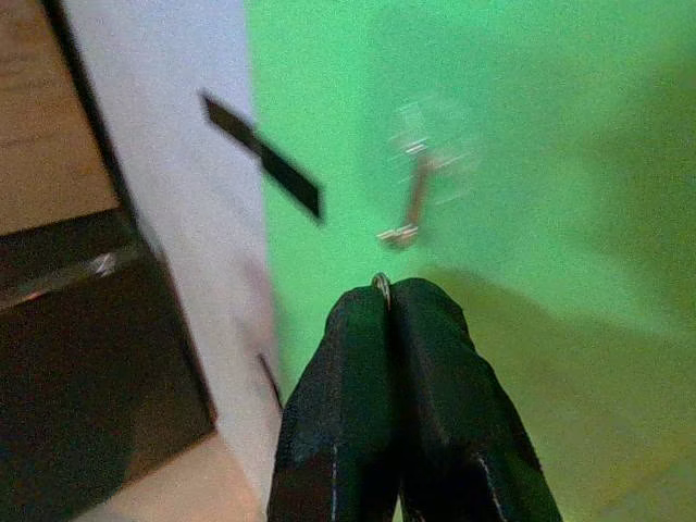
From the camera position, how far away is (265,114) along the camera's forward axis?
0.173 m

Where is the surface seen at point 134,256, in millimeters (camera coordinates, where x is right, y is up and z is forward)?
(-258, 5, 535)

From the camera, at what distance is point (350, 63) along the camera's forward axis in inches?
4.59

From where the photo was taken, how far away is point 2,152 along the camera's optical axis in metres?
0.491

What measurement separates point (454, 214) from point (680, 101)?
5.0 centimetres

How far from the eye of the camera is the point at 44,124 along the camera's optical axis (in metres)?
0.494

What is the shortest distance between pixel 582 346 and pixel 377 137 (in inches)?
2.80

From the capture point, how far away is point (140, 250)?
54.1 centimetres

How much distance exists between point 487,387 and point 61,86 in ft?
1.890

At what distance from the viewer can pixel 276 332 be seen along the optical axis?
10.79 inches

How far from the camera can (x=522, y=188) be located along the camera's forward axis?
0.089 metres

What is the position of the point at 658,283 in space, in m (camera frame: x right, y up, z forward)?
(0.054, -0.004, 0.074)

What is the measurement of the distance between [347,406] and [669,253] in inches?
2.30

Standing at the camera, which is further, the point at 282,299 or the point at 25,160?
the point at 25,160

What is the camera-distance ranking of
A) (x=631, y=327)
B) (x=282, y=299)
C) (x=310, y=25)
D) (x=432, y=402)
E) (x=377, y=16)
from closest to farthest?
(x=432, y=402) → (x=631, y=327) → (x=377, y=16) → (x=310, y=25) → (x=282, y=299)

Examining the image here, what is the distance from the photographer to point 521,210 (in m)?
0.091

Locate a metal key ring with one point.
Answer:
[381, 285]

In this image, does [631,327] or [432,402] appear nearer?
[432,402]
